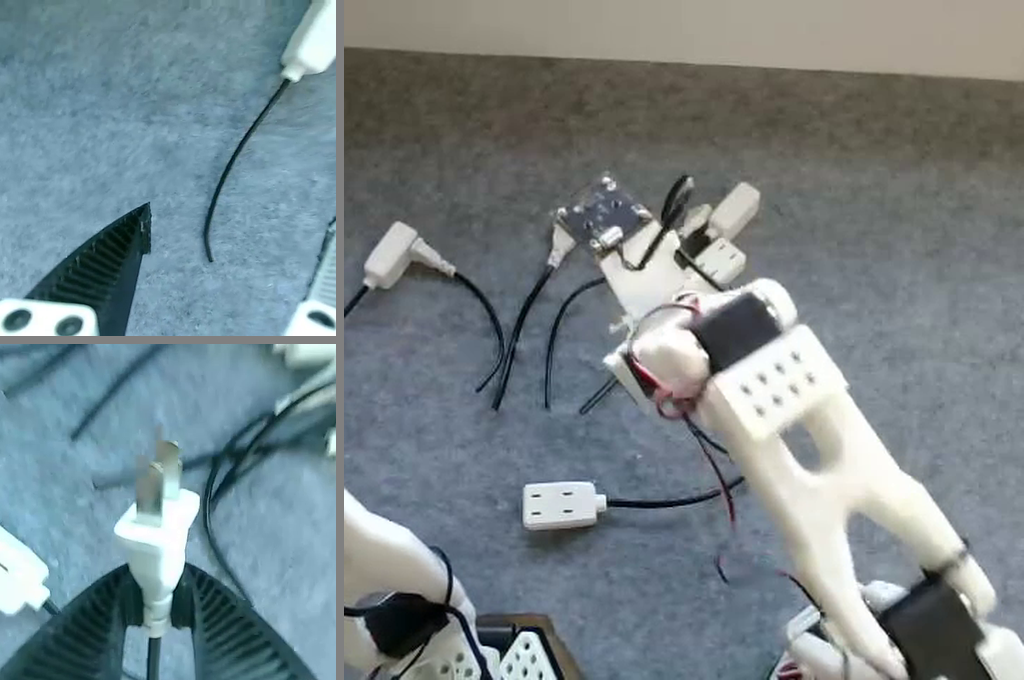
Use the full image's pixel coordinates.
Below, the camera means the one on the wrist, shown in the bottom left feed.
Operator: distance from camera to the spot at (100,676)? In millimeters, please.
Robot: about 86 millimeters
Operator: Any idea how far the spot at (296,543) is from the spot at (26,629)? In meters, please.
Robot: about 0.159 meters
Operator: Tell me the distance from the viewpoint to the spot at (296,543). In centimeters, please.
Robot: about 23.4 centimeters
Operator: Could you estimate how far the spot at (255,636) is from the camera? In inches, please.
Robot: about 3.8 inches
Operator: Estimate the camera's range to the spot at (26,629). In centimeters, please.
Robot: about 23.3 centimeters
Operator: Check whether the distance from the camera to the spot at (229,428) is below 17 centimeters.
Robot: no
